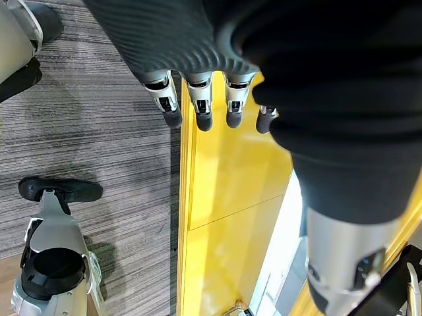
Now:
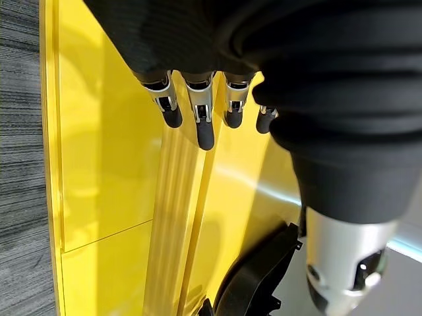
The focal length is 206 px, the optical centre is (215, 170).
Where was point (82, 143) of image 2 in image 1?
[208, 148]
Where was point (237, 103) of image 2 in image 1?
on the gripper
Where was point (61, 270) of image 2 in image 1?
[185, 243]
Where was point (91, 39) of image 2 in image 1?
hidden
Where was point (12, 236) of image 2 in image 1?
[148, 209]
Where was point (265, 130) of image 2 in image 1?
on the gripper
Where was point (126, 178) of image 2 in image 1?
[234, 174]
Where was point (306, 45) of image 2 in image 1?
on the gripper
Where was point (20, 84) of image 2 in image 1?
hidden
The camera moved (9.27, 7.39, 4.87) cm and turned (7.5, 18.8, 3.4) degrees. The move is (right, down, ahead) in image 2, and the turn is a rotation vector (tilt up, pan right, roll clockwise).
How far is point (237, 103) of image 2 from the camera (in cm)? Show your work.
Match in image 1: it moves with the camera, so can't triangulate
Depth ≈ 14.0 cm
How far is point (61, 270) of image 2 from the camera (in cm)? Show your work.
Match in image 1: (185, 243)
Lens distortion: small
Without the rotation = (185, 243) rotated by (-7.5, -18.8, -3.4) degrees = (111, 290)
Disparity in x = 111 − 61 = 50 px
Pixels from centre = 111 − 215 = -104 px
Depth = (focal length × move right − pixels from centre × move ahead) / disparity = (206 × 9.27 − (-104) × 4.87) / 50 = (1909.62 − (-506.48)) / 50 = 2416.1 / 50 = 48.3 cm
